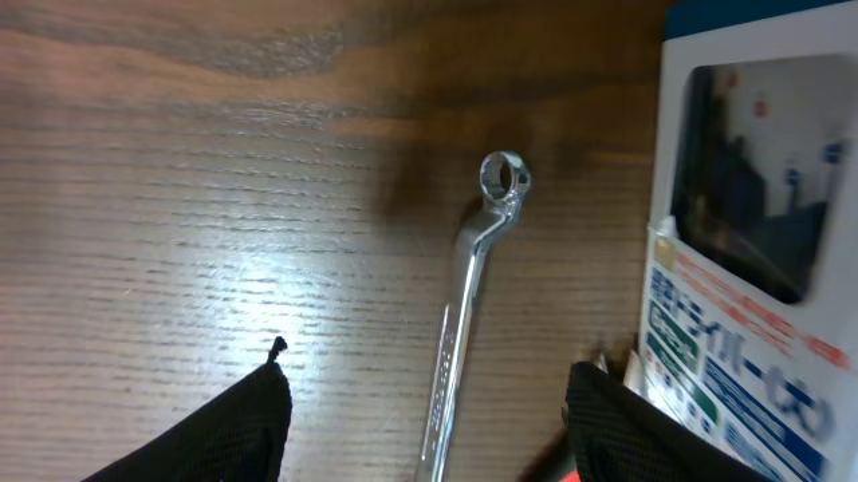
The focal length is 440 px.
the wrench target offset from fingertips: 2.3 centimeters to the right, 3.5 centimeters up, 5.0 centimeters forward
